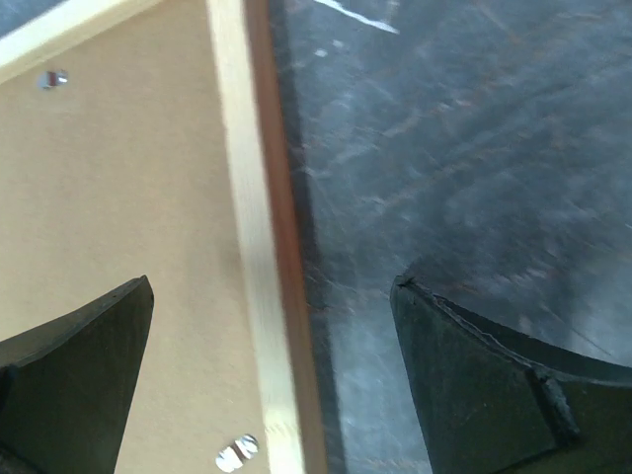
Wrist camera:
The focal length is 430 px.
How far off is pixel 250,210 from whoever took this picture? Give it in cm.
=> ~16.0cm
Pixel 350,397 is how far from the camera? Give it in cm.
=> ~16.6cm
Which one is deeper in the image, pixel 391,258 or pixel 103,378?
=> pixel 391,258
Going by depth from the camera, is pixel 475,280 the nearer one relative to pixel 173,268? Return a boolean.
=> true
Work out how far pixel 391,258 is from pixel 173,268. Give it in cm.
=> ~9.5cm
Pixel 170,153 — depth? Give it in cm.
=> ~18.7cm
